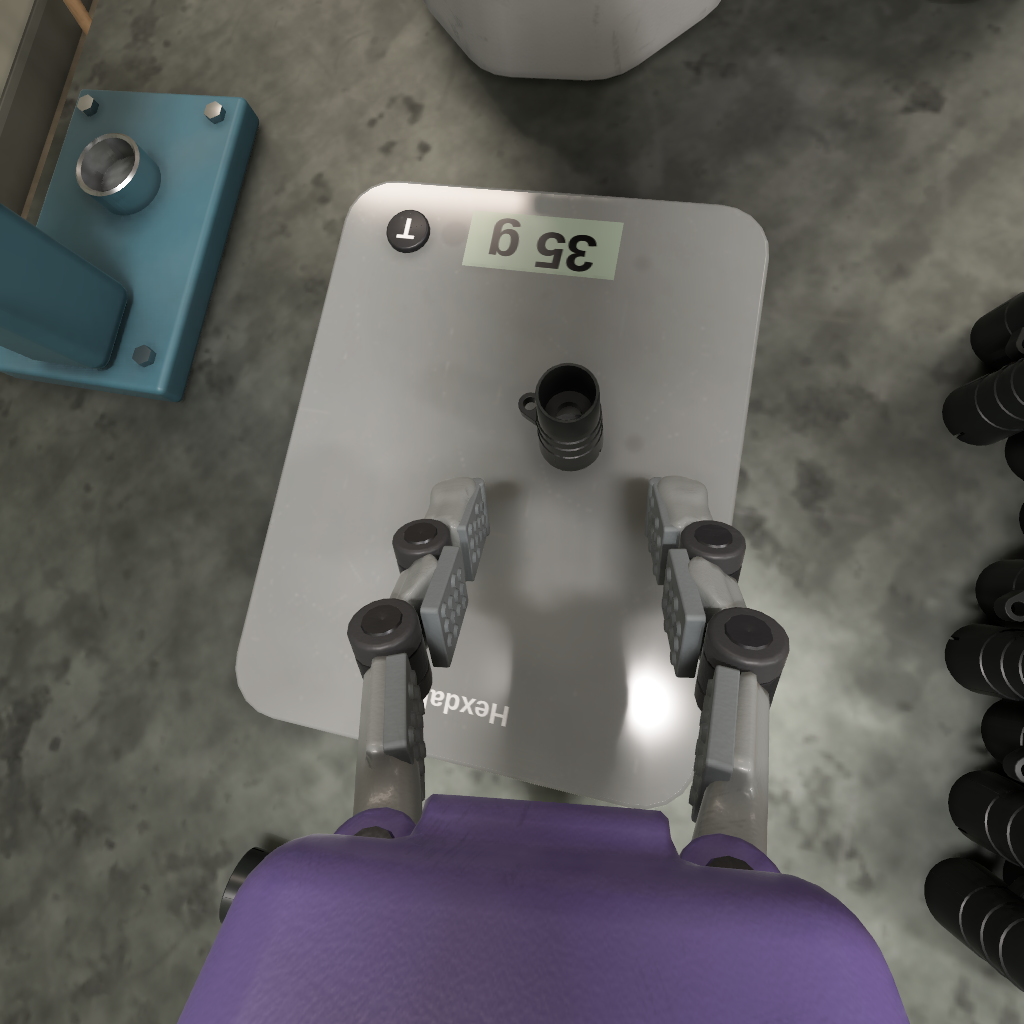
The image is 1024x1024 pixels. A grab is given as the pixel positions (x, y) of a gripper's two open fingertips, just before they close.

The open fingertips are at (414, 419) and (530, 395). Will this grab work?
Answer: No

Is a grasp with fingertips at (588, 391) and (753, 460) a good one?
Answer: No

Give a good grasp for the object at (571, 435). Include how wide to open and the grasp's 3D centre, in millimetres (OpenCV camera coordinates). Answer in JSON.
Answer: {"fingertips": [[509, 439], [633, 423]], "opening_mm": 41, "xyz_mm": [20, -27, 178]}

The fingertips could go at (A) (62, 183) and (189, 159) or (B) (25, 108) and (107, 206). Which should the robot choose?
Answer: A

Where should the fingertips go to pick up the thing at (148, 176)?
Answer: [[84, 223], [164, 137]]

